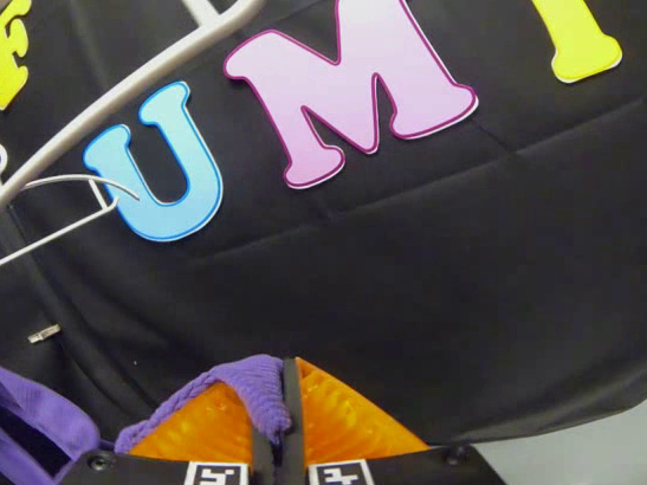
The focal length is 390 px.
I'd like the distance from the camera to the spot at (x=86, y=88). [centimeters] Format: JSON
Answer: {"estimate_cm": 63.8}
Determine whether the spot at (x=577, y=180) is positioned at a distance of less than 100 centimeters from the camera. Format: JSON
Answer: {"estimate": true}
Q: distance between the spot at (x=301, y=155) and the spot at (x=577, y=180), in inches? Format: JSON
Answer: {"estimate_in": 18.3}
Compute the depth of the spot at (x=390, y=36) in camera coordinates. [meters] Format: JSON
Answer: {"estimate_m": 0.481}
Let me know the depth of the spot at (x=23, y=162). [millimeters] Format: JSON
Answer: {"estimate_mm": 751}
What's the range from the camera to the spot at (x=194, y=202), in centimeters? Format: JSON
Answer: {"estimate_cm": 67.4}
